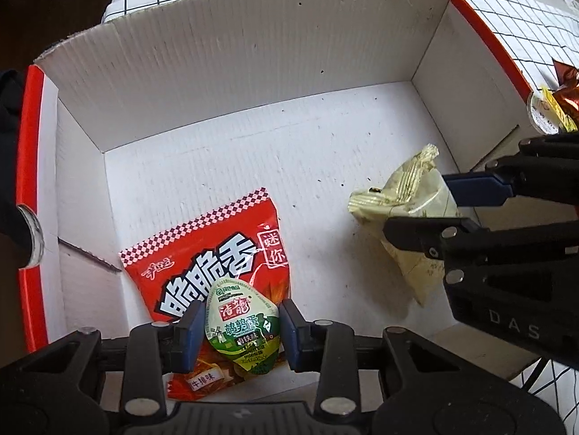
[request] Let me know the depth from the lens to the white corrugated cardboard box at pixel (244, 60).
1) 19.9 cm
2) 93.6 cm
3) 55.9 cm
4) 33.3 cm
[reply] 1
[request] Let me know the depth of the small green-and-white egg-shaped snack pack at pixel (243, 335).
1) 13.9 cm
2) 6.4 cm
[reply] 1
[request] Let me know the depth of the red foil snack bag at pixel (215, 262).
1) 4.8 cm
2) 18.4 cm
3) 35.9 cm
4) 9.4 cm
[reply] 2
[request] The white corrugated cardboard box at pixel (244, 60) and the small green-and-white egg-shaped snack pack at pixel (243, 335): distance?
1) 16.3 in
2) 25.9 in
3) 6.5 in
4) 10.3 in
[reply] 3
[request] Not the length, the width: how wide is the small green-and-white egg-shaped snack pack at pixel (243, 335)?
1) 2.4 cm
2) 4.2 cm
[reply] 2
